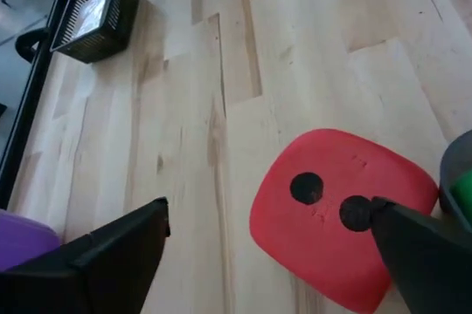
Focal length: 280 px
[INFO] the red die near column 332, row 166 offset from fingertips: Right 35 mm, then up 2 mm, then forward 40 mm.
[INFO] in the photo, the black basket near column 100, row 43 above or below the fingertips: Above.
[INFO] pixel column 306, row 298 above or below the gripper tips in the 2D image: Below.
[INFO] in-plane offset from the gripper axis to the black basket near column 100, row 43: Left 226 mm, then up 76 mm.
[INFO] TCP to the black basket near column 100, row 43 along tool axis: 355 mm.
